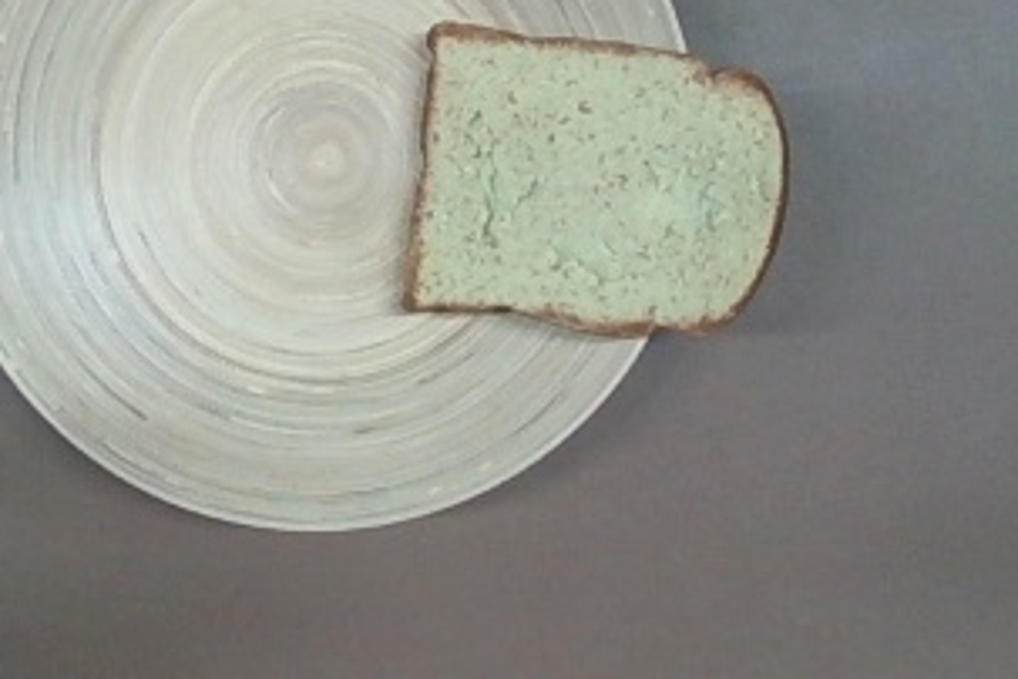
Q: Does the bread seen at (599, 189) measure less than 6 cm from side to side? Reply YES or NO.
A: NO
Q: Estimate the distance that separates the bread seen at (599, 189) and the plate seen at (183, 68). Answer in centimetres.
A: around 17.7 cm
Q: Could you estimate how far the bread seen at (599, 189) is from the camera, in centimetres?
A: around 50.2 cm
